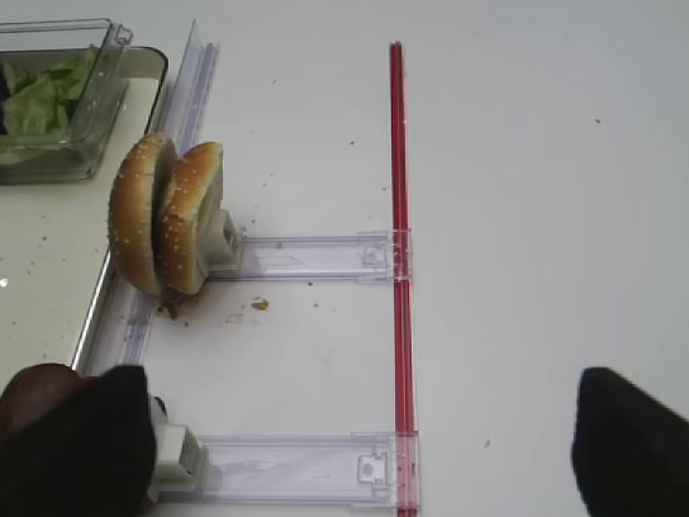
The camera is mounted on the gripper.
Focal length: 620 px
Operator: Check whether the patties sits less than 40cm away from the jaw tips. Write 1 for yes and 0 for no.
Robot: 1
